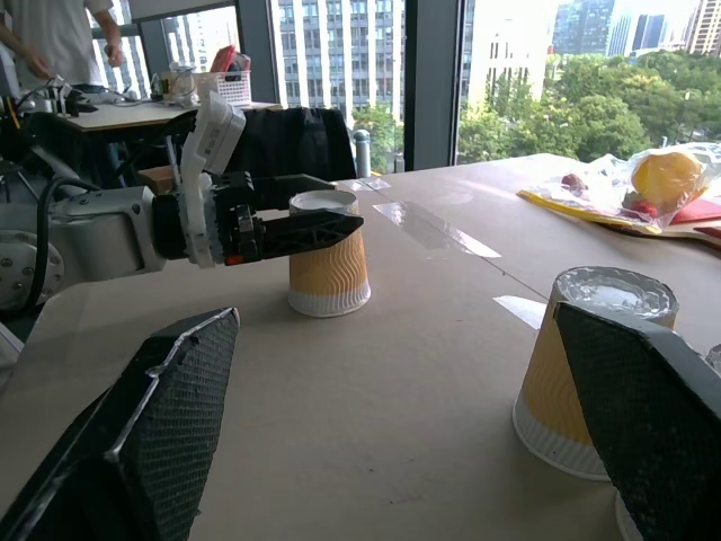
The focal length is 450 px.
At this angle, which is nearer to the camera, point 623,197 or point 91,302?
point 91,302

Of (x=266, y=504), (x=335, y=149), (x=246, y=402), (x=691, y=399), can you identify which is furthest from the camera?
(x=335, y=149)

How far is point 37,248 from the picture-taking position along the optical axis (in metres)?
0.26

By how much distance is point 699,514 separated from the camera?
0.201ft

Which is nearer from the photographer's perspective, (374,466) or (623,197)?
(374,466)

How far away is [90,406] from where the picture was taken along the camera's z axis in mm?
65

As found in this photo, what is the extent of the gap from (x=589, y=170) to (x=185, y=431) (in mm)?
649

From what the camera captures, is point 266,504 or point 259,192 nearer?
point 266,504

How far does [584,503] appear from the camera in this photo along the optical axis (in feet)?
0.68

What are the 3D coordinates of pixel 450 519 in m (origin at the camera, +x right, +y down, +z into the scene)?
(0.044, 0.114, 0.204)

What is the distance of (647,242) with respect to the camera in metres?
0.47

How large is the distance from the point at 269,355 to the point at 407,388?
101 mm

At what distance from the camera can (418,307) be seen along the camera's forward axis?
37.0cm

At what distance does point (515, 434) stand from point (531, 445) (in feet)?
0.04

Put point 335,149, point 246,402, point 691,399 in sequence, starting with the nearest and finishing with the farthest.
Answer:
point 691,399 < point 246,402 < point 335,149

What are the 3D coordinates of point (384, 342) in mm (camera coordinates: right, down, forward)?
(23, 52, 328)

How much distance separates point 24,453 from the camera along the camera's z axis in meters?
0.25

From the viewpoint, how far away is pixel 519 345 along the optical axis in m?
0.32

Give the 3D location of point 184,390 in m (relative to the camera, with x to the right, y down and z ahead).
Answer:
(-0.028, 0.020, 0.074)

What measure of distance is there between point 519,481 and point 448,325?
0.456ft

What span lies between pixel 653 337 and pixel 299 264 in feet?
0.94

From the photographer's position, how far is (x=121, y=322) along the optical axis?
1.199ft
